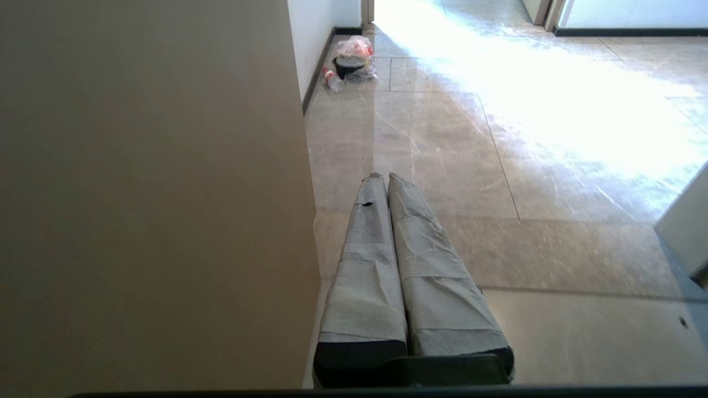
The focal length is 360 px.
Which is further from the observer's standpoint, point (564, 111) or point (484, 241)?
point (564, 111)

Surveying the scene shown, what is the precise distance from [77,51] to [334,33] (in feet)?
7.57

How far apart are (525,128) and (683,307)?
0.80m

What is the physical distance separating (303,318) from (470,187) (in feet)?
2.33

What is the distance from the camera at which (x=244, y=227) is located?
40.9 centimetres

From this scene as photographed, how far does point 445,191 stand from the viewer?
1163 millimetres

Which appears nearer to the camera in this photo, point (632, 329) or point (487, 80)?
point (632, 329)

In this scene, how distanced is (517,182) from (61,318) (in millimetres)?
1225

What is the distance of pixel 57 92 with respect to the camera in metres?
0.17

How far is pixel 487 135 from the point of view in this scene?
4.584 feet

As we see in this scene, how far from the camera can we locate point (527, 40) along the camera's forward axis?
2126 millimetres

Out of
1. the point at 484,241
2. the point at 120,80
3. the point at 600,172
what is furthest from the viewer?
the point at 600,172

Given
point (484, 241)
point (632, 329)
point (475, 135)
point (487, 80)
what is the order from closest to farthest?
point (632, 329), point (484, 241), point (475, 135), point (487, 80)

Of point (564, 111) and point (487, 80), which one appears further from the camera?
point (487, 80)

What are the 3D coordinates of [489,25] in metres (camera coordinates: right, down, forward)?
(0.884, -1.176, 2.364)

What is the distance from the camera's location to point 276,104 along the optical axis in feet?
1.69

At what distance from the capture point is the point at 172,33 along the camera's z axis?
0.26 m

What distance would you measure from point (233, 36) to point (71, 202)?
248 mm

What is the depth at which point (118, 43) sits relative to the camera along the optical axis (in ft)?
0.67

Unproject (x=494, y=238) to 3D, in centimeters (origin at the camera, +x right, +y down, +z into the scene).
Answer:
(39.2, 9.8, 101.1)

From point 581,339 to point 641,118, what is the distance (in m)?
1.16

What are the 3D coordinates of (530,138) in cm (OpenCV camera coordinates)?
(67.3, -25.0, 137.7)

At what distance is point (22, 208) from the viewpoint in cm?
15.3
